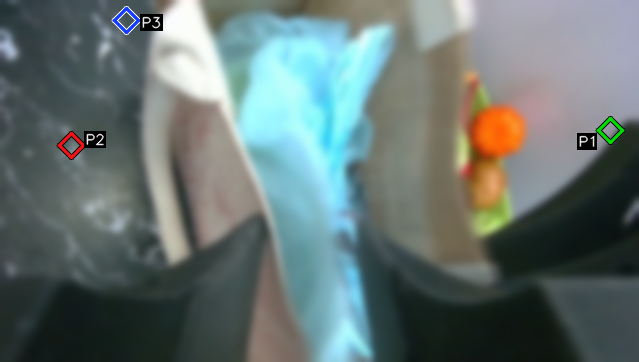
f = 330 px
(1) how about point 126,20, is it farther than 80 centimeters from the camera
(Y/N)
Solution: N
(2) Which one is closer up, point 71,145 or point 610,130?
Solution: point 71,145
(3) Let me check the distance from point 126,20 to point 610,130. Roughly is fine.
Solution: 65 centimeters
